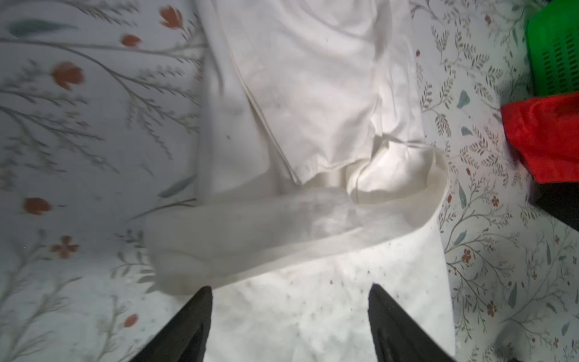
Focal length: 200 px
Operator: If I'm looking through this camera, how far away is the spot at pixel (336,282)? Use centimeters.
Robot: 16.6
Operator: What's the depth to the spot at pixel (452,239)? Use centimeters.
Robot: 23.6
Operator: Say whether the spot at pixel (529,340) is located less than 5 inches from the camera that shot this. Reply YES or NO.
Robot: NO
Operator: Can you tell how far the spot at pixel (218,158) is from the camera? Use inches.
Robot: 5.4
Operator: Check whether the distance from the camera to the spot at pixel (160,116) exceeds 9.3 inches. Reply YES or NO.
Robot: NO
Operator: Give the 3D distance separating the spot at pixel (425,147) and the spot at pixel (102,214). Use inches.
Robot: 10.6
